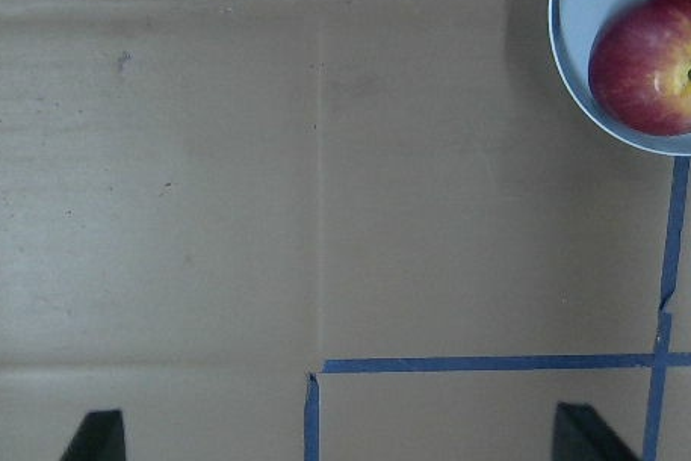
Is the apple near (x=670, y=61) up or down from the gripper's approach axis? Go up.
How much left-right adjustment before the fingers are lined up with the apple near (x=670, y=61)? From here, 188 millimeters to the right.
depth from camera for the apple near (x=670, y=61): I'd say 361 millimeters.
